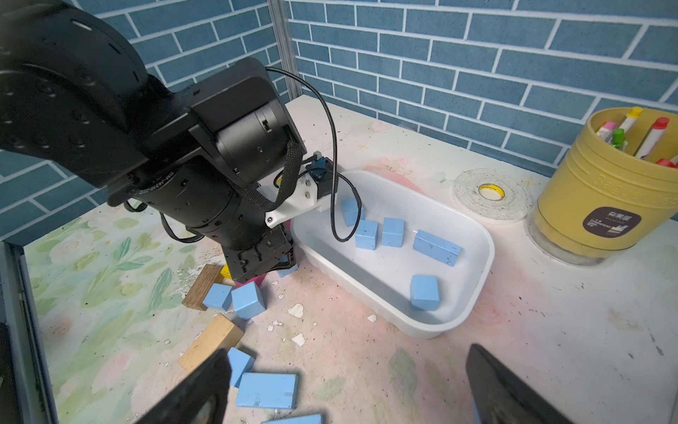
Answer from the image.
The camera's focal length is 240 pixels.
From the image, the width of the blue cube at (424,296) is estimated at 0.034 metres.
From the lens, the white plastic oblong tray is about 0.344 metres away.
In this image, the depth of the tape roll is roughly 0.400 metres.
